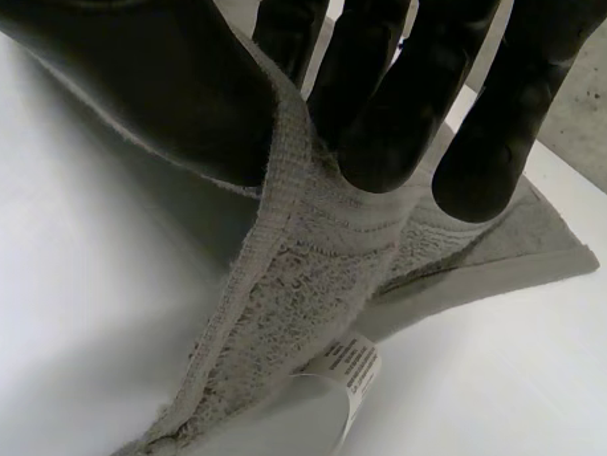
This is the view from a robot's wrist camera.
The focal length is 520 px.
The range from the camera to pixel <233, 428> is 17 cm.
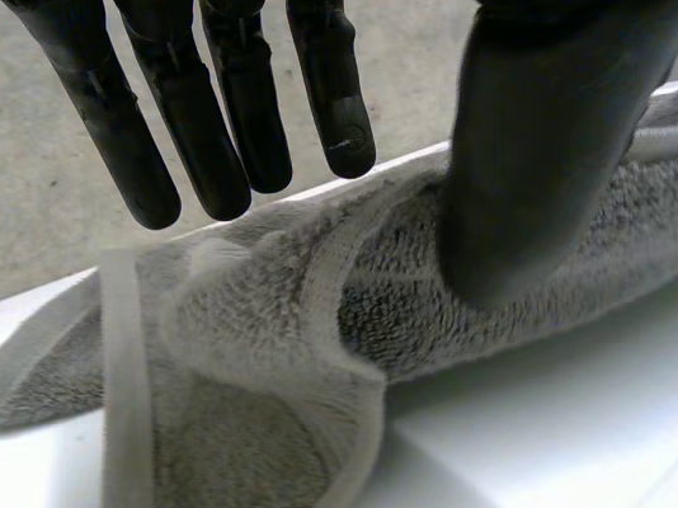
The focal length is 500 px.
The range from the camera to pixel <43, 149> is 51 cm.
